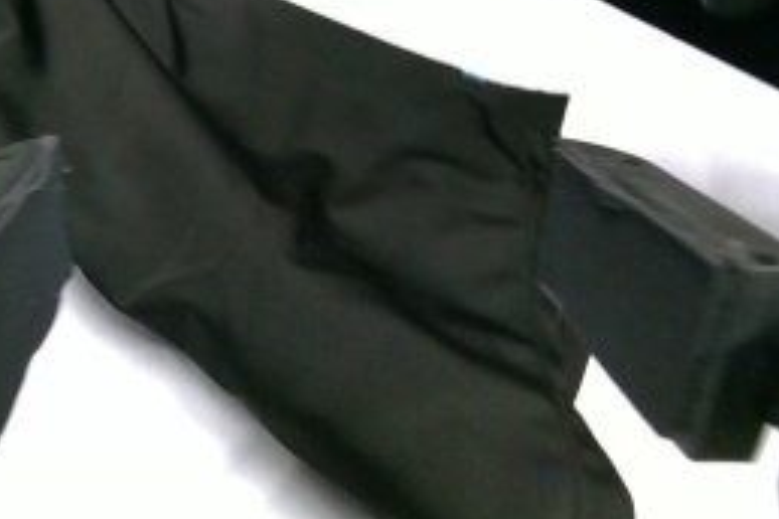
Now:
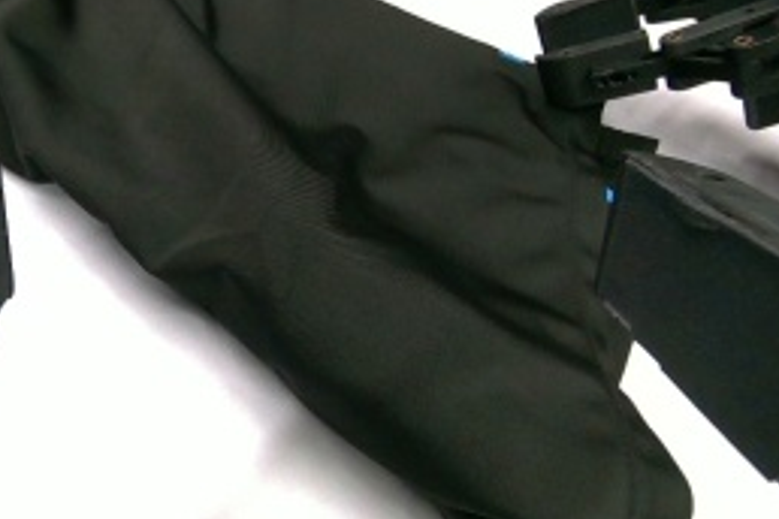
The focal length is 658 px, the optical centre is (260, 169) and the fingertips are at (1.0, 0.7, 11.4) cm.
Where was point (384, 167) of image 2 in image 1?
[348, 194]
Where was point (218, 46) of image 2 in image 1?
[186, 81]
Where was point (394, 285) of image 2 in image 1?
[351, 316]
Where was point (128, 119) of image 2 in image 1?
[96, 159]
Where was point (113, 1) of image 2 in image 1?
[82, 40]
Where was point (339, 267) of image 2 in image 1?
[299, 300]
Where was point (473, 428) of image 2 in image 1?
[425, 452]
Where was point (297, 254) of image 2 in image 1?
[258, 290]
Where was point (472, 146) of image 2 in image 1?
[433, 169]
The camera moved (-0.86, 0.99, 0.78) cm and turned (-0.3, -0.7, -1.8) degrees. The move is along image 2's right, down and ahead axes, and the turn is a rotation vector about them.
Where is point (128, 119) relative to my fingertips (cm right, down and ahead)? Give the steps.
Same point in image 1: (96, 159)
Lens distortion: small
With the camera's turn undone = (96, 159) rotated by (0.3, 0.7, 1.8) degrees = (105, 151)
Shift in y = 151 - 119 = 32 px
Pixels from centre = 151 - 169 = -18 px
Depth = (focal length * move down - pixels from centre * move ahead) / shift = (658 * 0.99 - (-18) * 0.78) / 32 = (651.42 - (-14.04)) / 32 = 665.46 / 32 = 20.8 cm
Right of the camera = (x - centre x) * depth / focal length = (128 - 260) * 20.8 / 658 = -4.2 cm
Down from the camera = (y - centre y) * depth / focal length = (119 - 169) * 20.8 / 658 = -1.6 cm
From the fingertips = (right, down, depth) - fingertips = (-4.2, -1.6, 20.8) - (1.0, 0.7, 11.4) = (-5.2, -2.3, 9.4) cm
If I closed now, would that point be between the fingertips? no
